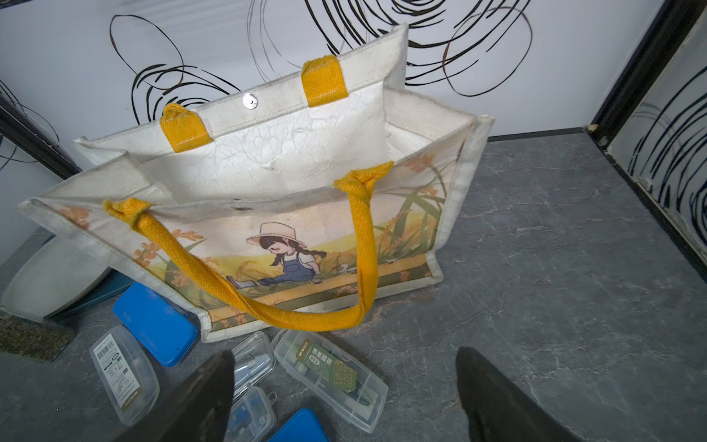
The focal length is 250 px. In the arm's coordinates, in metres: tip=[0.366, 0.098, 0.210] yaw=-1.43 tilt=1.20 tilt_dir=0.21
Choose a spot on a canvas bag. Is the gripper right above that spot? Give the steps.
Canvas bag: at (217, 181)
Where the gripper would land: (381, 418)
Gap right in the image: about -0.149 m
Gap up in the image: about 0.177 m
Image right, in the arm's axes = (cos(yaw), sin(yaw)) = (cos(-1.43), sin(-1.43)) = (0.140, -0.990)
Image up, in the arm's axes = (-sin(yaw), cos(yaw)) = (0.990, 0.140)
Move = gap right * image right + gap up * image up = -0.149 * (0.140, -0.990) + 0.177 * (0.990, 0.140) = (0.154, 0.172) m
New position = tip + move = (0.366, 0.098) + (0.154, 0.172) = (0.520, 0.270) m
Distance to move = sqrt(0.154^2 + 0.172^2) = 0.231 m
Lined up (within 0.02 m)? 0.231 >= 0.02, so no
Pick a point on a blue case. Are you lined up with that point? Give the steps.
Blue case: at (160, 326)
Where the gripper would land: (381, 418)
Gap right in the image: about -0.287 m
Gap up in the image: about 0.093 m
Image right, in the arm's axes = (cos(yaw), sin(yaw)) = (cos(-1.43), sin(-1.43)) = (0.140, -0.990)
Image up, in the arm's axes = (-sin(yaw), cos(yaw)) = (0.990, 0.140)
Move = gap right * image right + gap up * image up = -0.287 * (0.140, -0.990) + 0.093 * (0.990, 0.140) = (0.052, 0.297) m
New position = tip + move = (0.366, 0.098) + (0.052, 0.297) = (0.418, 0.395) m
Distance to move = sqrt(0.052^2 + 0.297^2) = 0.302 m
Lined up (within 0.02 m)? 0.302 >= 0.02, so no
